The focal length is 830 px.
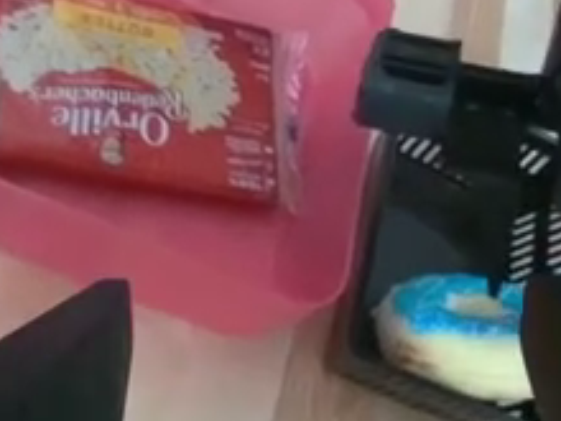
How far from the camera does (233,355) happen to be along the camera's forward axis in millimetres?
357

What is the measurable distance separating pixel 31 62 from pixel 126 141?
0.176 ft

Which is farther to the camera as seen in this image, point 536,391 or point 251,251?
point 251,251

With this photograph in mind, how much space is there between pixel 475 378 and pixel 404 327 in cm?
3.5

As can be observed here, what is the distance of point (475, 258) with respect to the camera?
1.430 ft

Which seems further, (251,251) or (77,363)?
(251,251)

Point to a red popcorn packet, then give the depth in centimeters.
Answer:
(110, 113), 36.1 centimeters

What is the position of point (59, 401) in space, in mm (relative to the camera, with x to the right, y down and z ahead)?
(-21, 18, 78)

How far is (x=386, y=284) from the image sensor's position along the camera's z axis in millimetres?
405

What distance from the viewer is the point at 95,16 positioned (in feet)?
1.254

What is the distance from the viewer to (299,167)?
1.305 feet

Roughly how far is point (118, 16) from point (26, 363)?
1.089 ft

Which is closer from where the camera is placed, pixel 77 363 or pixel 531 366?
pixel 77 363

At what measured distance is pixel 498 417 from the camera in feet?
1.142

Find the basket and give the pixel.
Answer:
(371, 266)

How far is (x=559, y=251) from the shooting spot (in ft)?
1.345

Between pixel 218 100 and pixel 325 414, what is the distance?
151 mm

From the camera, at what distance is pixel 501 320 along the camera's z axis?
340 millimetres

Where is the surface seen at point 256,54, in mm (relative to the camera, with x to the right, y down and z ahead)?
(-12, -78, 413)
